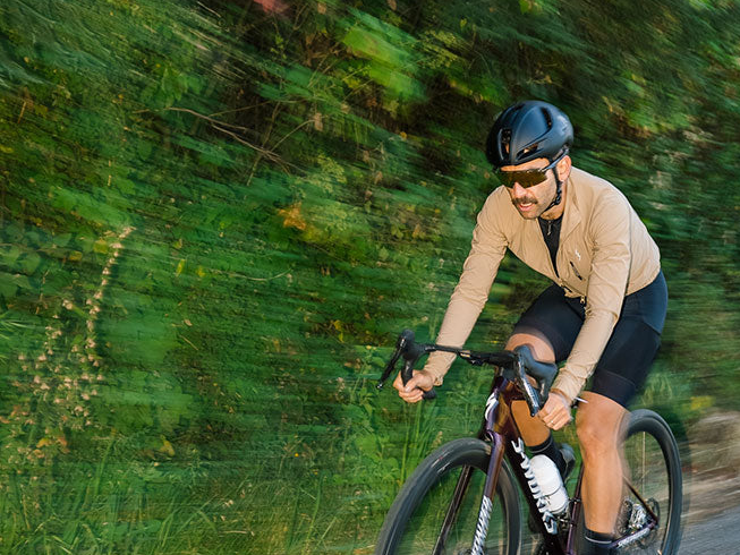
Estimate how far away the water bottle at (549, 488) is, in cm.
420.3
